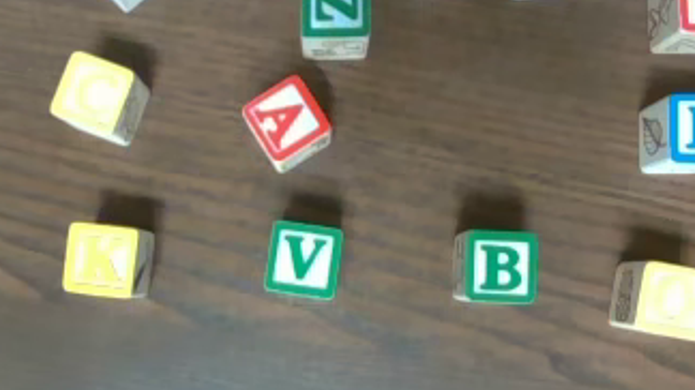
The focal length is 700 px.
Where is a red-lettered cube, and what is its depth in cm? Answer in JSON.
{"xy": [286, 118], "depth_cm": 29.9}
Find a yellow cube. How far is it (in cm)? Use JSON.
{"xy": [661, 292], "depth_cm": 29.2}
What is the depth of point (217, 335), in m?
0.326
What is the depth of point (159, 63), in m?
0.332
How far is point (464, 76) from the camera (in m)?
0.328
